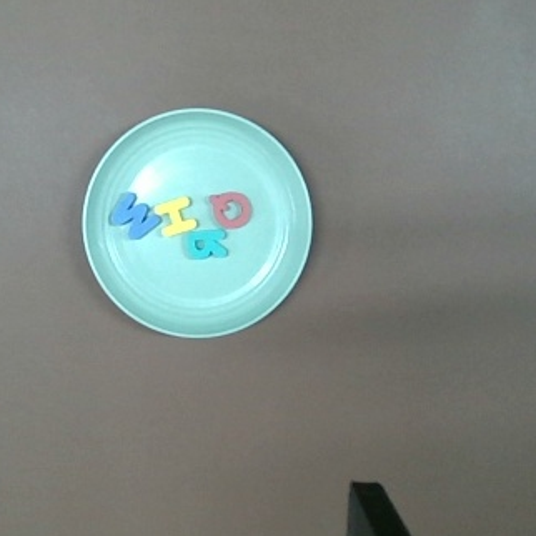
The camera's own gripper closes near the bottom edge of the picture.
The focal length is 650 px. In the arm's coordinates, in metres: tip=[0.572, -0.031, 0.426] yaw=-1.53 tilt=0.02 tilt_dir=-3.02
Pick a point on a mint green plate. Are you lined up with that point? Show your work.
Mint green plate: pixel (200, 270)
Spot straight below the gripper: (188, 289)
Gap right in the image ≈ 0.011 m
Gap up in the image ≈ 0.018 m
Image right, in the arm's axes = (cos(yaw), sin(yaw)) = (cos(-1.53), sin(-1.53)) = (0.041, -0.999)
Image up, in the arm's axes = (-sin(yaw), cos(yaw)) = (0.999, 0.041)
Move = gap right × image right + gap up × image up = 0.011 × (0.041, -0.999) + 0.018 × (0.999, 0.041) = (0.018, -0.010) m
Target = tip + move = (0.572, -0.031) + (0.018, -0.010) = (0.590, -0.041) m
Length of the move = √(0.018² + (-0.010)²) = 0.021 m
Lined up (within 0.02 m)? 0.021 ≥ 0.02, so no
